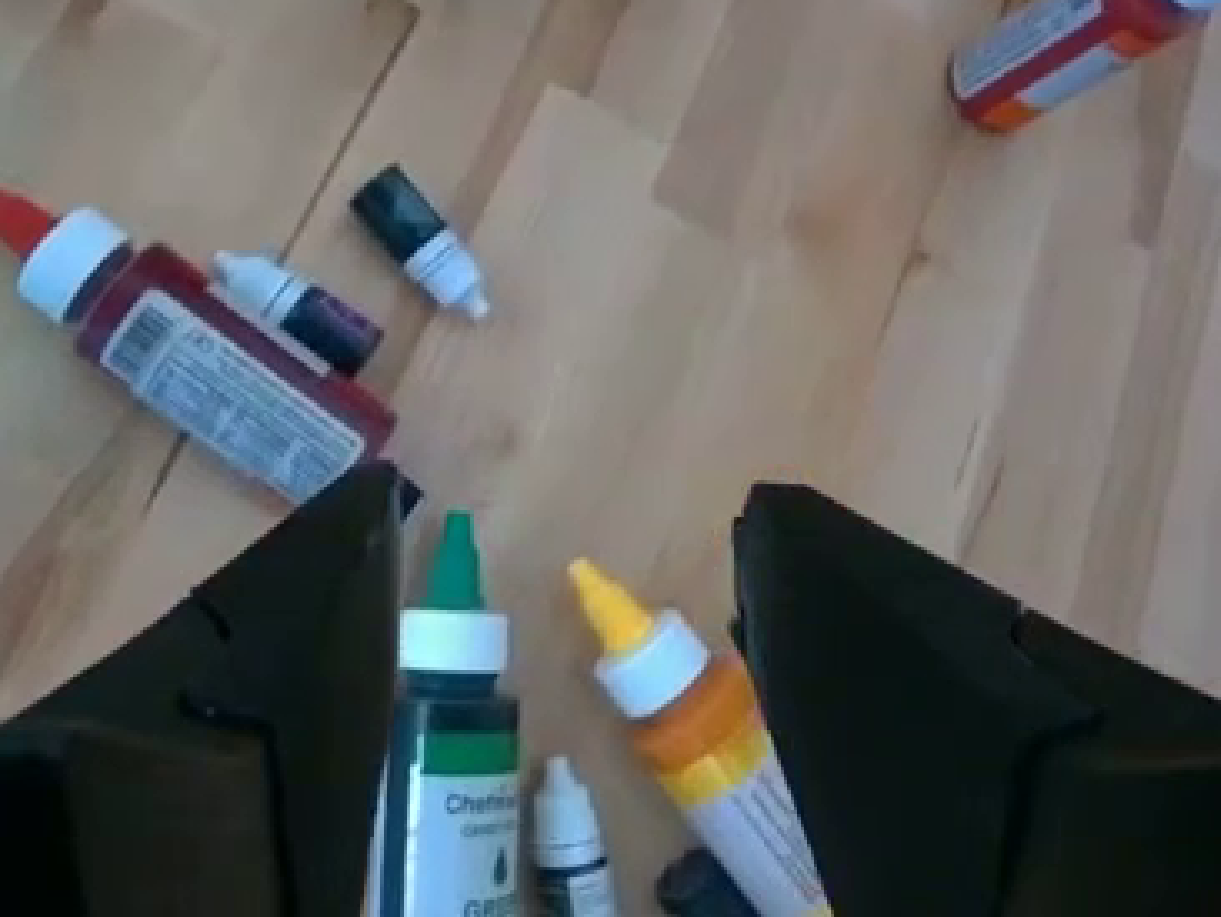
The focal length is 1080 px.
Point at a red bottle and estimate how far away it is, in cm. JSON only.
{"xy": [291, 421], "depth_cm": 25.8}
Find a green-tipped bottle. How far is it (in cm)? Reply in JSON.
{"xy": [448, 805], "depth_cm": 24.7}
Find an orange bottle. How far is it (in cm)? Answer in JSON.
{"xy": [678, 685], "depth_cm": 27.3}
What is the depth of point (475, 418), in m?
0.306
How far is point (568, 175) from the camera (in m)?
0.331
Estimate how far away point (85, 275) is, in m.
0.261
